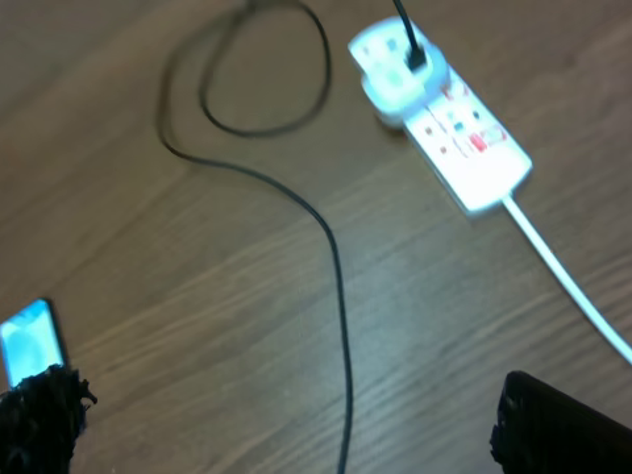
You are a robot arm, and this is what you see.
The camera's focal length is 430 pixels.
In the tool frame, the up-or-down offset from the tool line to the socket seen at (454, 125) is 0.5 cm up.
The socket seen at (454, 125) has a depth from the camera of 36.5 cm.
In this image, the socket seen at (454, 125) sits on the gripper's right.
